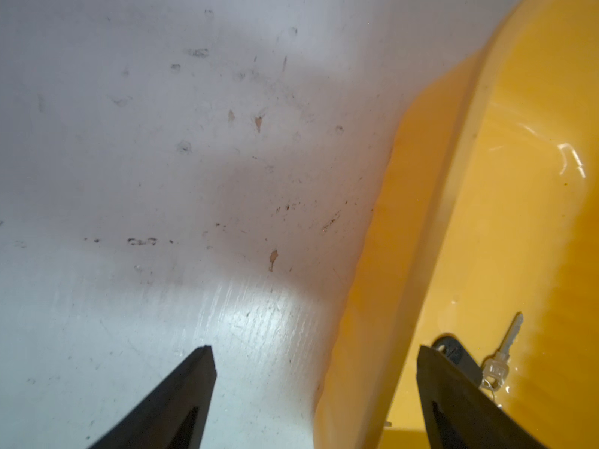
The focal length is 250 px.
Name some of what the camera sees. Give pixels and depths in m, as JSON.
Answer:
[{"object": "storage box", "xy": [438, 217], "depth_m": 0.069}]

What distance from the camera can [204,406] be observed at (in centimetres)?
9.2

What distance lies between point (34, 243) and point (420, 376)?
16.4 cm

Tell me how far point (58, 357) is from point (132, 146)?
96 mm

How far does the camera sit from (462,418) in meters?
0.07

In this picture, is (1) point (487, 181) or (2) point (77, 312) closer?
(2) point (77, 312)

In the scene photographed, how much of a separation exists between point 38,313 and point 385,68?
191 millimetres

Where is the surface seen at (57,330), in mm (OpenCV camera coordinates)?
(-108, 44, 119)

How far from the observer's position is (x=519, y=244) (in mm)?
151

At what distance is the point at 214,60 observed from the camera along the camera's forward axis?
11.0 cm

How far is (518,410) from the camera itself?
0.519ft

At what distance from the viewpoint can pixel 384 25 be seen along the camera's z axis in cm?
11.8

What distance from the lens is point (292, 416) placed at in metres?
0.15

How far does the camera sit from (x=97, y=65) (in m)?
0.10

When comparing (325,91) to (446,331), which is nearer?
(325,91)

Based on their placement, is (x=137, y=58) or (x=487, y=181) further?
(x=487, y=181)

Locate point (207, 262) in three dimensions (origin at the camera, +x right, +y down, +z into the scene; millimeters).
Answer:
(-44, 17, 125)

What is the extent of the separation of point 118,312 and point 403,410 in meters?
0.17
